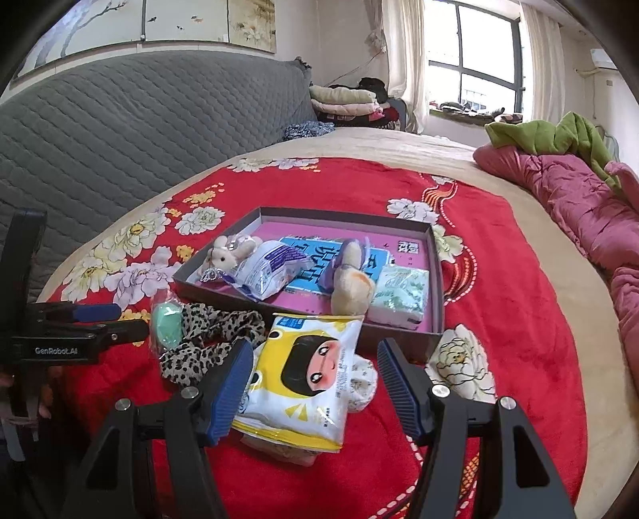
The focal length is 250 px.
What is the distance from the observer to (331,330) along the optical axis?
183mm

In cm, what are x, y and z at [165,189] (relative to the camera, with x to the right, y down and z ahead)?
(-49.6, -29.3, 65.2)

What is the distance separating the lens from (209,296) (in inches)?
9.69

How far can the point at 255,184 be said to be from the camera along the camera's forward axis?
1.872 feet

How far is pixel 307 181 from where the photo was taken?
56.0 cm

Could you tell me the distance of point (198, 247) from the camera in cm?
36.5

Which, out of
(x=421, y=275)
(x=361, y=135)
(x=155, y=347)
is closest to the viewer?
(x=155, y=347)

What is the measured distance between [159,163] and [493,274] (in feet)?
2.960

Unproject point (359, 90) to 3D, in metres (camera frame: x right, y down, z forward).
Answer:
(0.322, -1.433, 1.437)

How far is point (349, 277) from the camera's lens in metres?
0.204

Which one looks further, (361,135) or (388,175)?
(361,135)

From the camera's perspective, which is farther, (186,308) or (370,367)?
(186,308)

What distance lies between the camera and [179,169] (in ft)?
2.250

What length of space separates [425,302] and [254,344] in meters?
0.172

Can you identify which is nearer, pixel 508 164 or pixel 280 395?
pixel 280 395

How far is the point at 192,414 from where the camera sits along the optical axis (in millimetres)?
65

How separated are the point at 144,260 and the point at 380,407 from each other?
43.3 cm

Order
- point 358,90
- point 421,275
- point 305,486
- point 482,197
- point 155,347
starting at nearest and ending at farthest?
point 305,486 < point 155,347 < point 421,275 < point 482,197 < point 358,90

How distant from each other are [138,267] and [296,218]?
0.298 meters

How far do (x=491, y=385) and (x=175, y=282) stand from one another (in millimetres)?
354

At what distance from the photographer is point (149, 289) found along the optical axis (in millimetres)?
270

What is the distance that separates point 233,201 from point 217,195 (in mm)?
72

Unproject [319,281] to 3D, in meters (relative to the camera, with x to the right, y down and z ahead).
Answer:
(0.003, 0.002, 0.285)
